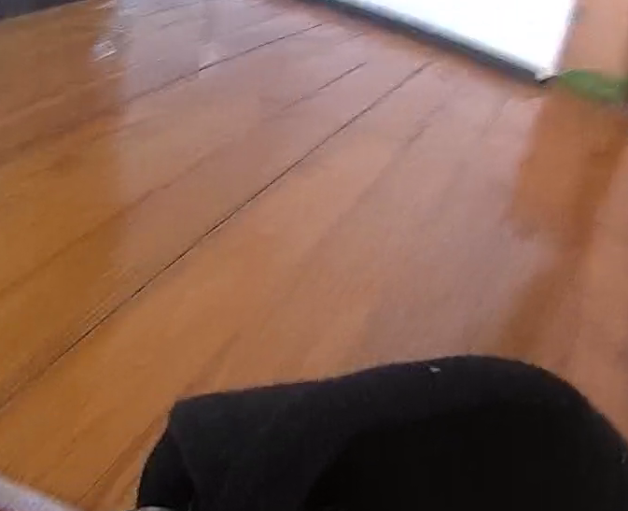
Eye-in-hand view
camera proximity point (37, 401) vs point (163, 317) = Point (37, 401)
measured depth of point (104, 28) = 0.935 m
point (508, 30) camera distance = 1.224 m
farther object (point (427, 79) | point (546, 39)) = Point (546, 39)
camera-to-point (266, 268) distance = 0.486 m
